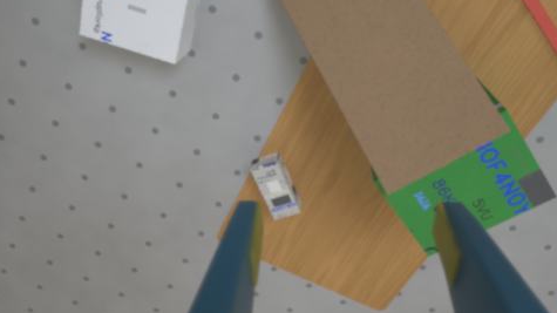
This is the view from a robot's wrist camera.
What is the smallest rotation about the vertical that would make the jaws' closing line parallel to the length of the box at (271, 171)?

around 70 deg

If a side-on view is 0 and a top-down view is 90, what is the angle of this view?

around 61 deg

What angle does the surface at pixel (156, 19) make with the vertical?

around 90 deg

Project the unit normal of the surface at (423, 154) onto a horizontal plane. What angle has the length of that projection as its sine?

around 35 deg

